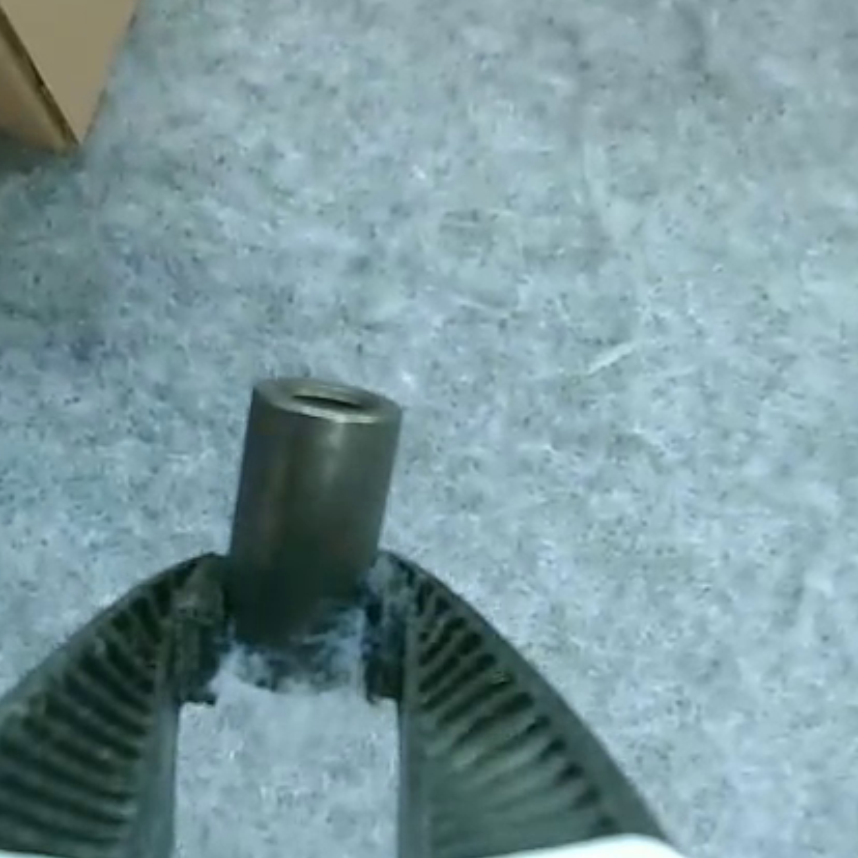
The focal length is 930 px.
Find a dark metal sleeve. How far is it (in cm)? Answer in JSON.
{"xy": [322, 442], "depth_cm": 10.1}
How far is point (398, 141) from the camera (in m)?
0.190
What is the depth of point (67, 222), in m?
0.186
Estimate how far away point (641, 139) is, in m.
0.190
